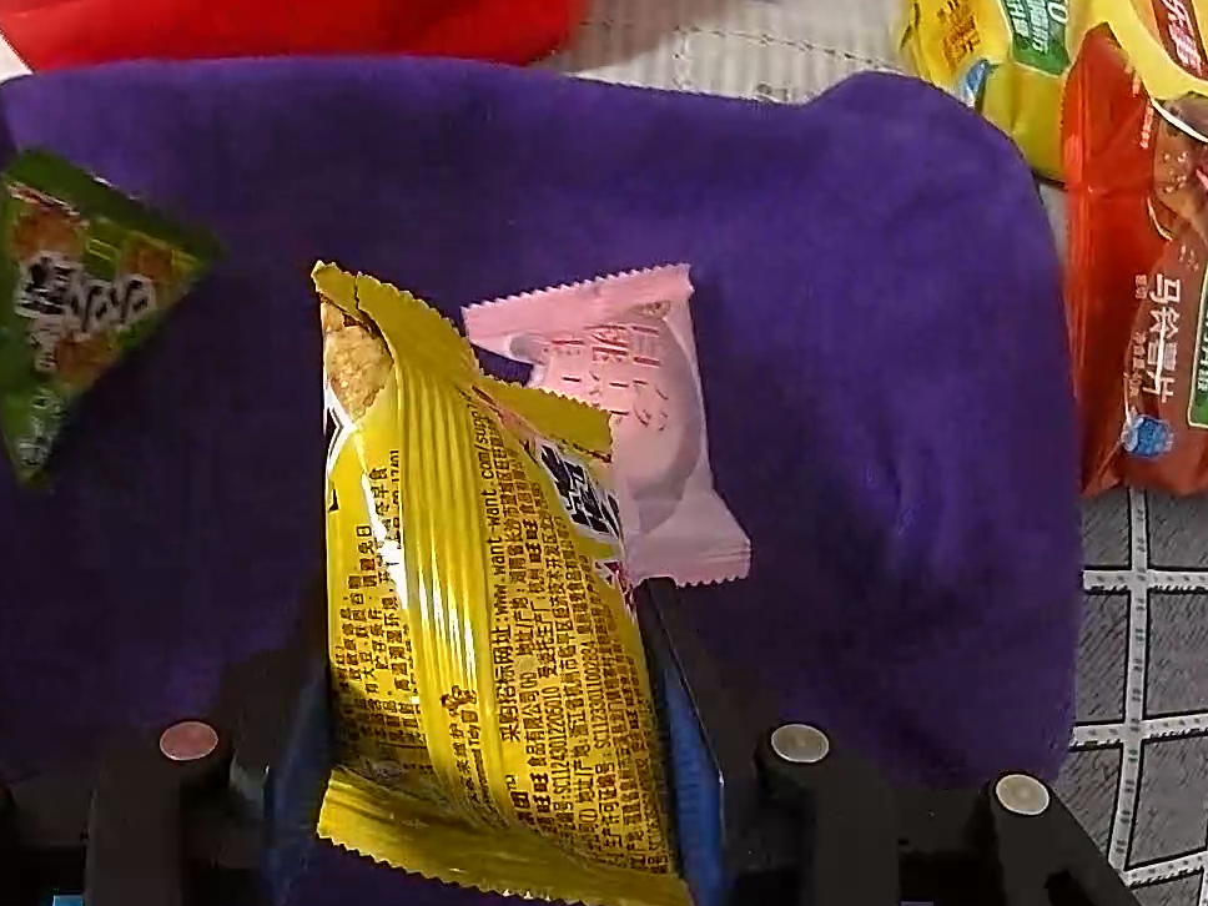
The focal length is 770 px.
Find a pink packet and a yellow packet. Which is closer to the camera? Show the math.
Pink packet: pixel (607, 342), depth ≈ 16.2 cm
Yellow packet: pixel (496, 753), depth ≈ 8.3 cm
Compare the depths: 8.3 < 16.2
Closer: yellow packet
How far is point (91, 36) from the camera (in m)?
0.23
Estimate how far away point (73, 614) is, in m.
0.17
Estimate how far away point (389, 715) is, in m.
0.09
